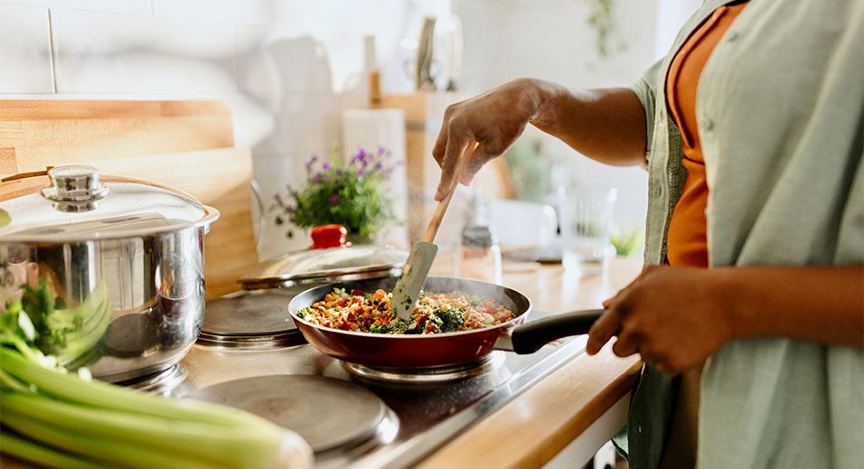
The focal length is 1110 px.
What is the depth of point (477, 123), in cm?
122.1
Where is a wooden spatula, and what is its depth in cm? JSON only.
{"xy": [425, 250], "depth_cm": 116.1}
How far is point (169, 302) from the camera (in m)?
1.04
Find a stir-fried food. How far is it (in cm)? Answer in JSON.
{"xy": [420, 321], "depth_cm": 113.3}
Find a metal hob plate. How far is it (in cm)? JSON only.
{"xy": [307, 408], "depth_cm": 99.5}
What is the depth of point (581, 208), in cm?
169.5
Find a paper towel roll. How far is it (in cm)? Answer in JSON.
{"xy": [389, 138], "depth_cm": 170.2}
